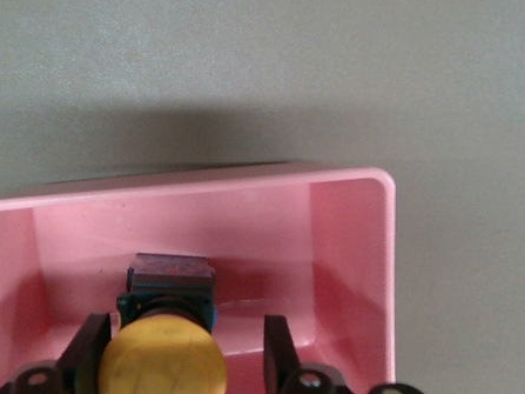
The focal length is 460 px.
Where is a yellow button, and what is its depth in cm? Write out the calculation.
Position in the image: (163, 373)
Endpoints: (99, 376), (226, 376)
Span in the image = 226 - 99 = 127 px
Physical span ≈ 3.8 cm
Distance = focal length × physical span / span in the image = 460 × 3.8 / 127 = 13.8 cm
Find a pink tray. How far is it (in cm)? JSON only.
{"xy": [296, 236], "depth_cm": 21.7}
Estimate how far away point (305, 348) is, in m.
0.23
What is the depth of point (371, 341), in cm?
16.8
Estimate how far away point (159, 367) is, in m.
0.14
